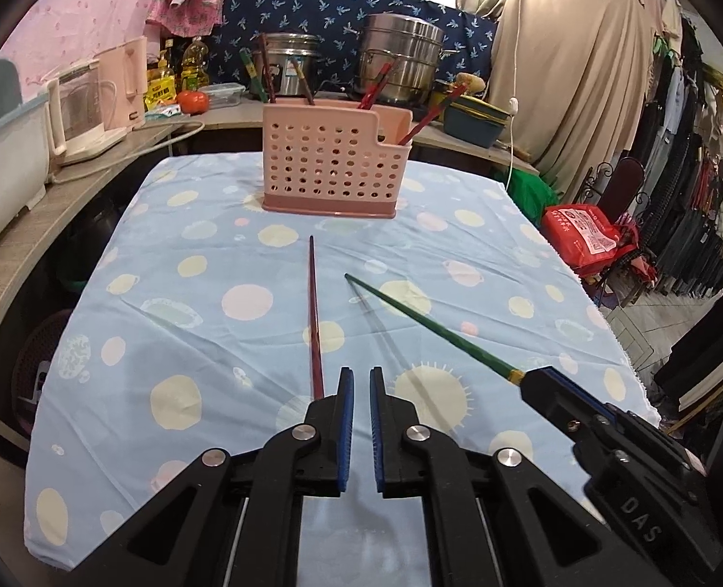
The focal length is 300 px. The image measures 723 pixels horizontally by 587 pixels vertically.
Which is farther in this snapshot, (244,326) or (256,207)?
(256,207)

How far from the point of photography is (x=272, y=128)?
29.9cm

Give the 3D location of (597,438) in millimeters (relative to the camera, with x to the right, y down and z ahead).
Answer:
(91, 55, 75)

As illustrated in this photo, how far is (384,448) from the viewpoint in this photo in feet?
0.244

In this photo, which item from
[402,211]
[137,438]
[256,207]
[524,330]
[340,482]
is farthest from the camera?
[402,211]

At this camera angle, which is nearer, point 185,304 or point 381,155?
point 185,304

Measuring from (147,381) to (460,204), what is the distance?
508 millimetres

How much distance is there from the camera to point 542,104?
928 mm

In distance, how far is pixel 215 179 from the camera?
426 millimetres

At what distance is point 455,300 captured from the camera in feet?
0.993

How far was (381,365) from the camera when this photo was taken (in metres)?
0.236

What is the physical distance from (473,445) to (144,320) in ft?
1.006

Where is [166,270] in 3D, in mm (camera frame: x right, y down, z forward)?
(-212, -26, 271)

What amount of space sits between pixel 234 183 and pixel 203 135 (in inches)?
16.47

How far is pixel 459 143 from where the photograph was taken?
766mm

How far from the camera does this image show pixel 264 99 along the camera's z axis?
274 millimetres

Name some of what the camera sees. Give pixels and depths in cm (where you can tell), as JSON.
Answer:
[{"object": "dark red chopstick", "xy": [315, 318], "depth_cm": 25.9}, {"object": "kettle", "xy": [90, 110]}, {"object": "blue spotted cloth", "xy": [207, 294], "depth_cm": 25.7}, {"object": "red bag", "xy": [583, 230], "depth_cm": 87.9}, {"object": "pink perforated utensil basket", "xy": [334, 168], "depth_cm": 34.0}]

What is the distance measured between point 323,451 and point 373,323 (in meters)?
0.192
